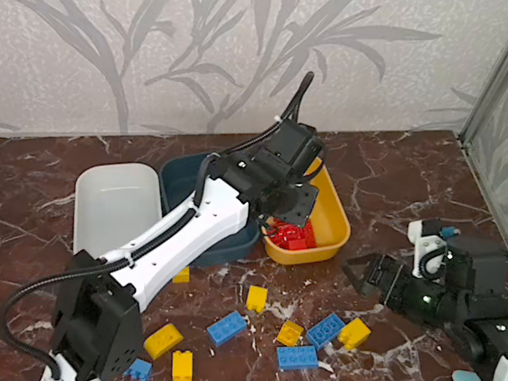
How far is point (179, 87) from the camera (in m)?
1.17
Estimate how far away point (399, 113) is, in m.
1.24
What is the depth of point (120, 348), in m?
0.55
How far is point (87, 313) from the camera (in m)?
0.59
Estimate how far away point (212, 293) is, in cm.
98.2
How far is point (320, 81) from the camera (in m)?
1.17
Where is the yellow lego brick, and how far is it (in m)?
(182, 363), 0.869 m
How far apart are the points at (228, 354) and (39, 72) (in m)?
0.69
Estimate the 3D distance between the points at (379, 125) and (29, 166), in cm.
80.9
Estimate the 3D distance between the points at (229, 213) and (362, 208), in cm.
56.6
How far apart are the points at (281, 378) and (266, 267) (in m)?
0.21
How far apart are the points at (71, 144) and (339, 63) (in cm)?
61.5
